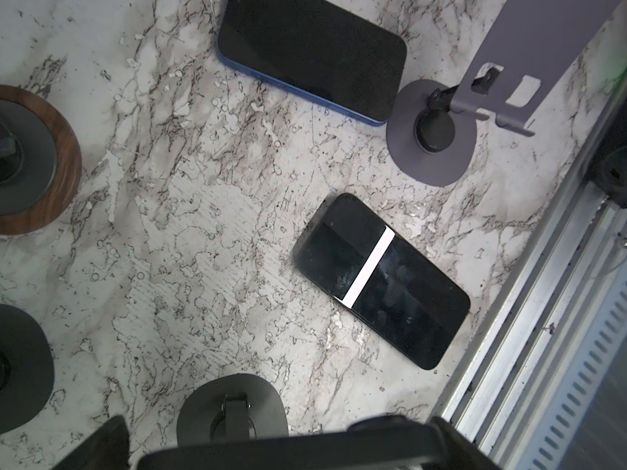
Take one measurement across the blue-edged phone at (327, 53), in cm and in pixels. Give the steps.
Actual size ≈ 14.5 cm
Endpoints: (224, 10), (398, 83)
Size in the image = √((398 - 224)² + (83 - 10)²) = 189 px
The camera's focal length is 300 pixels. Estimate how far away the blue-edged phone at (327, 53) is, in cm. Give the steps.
Depth = focal length · actual size / size in the image = 300 · 14.5 / 189 = 23.0 cm
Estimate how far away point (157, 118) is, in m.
0.22
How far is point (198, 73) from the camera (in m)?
0.22
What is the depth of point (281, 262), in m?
0.23
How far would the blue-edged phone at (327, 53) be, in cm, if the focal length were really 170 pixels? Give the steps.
Depth = focal length · actual size / size in the image = 170 · 14.5 / 189 = 13.0 cm
